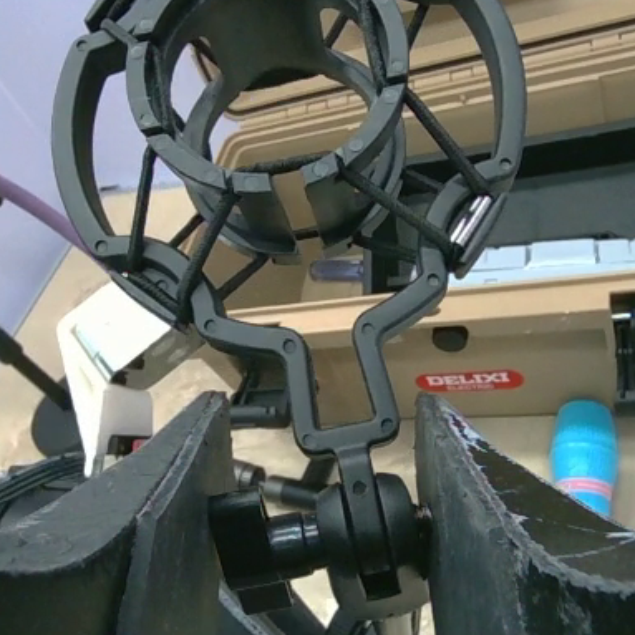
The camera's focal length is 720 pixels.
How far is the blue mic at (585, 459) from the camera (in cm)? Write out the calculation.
Physical span ≈ 4.4 cm
Edge pixels: (549, 459), (617, 459)
Apparent span = 617 − 549 = 68 px
Depth = focal length × physical span ÷ apparent span = 720 × 4.4 ÷ 68 = 46.6 cm
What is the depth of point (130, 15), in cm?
15.2
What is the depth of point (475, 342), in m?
0.47
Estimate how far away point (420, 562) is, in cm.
8.3
